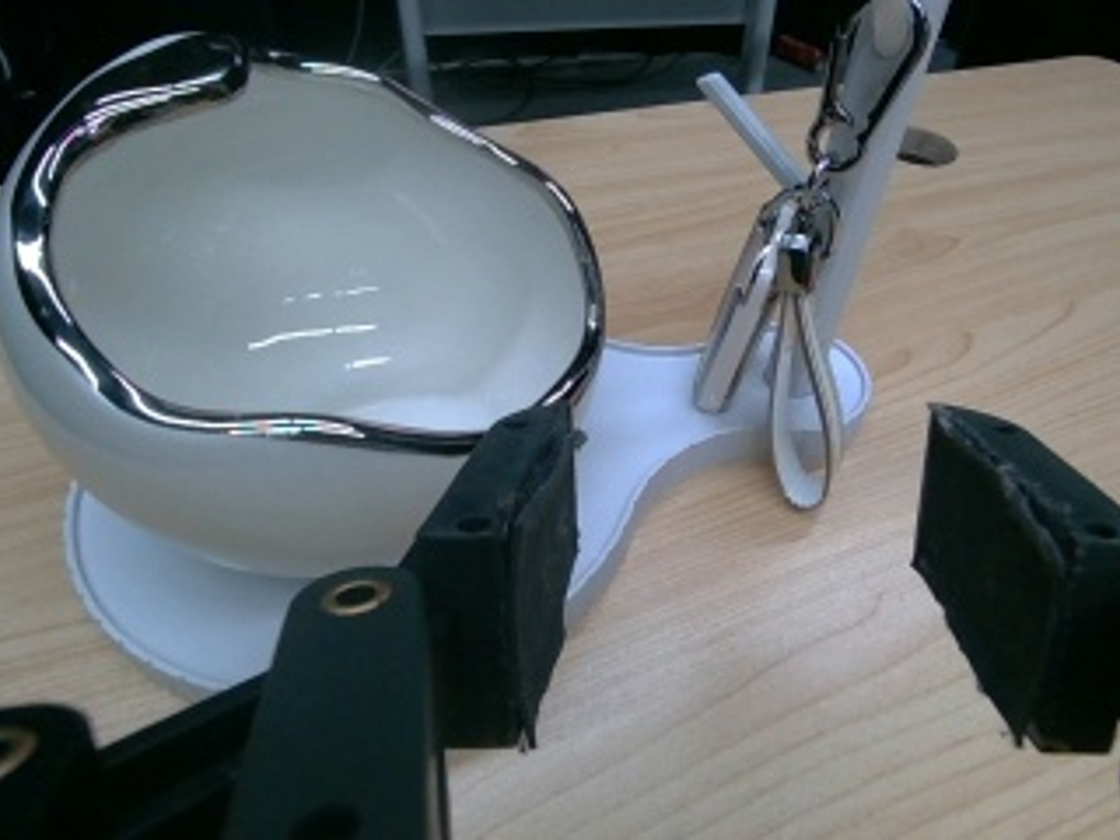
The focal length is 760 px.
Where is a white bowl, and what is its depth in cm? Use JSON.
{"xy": [295, 288], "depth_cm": 22.5}
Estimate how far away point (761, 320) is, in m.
0.23
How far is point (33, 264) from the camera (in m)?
0.14
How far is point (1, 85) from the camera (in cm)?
129.0
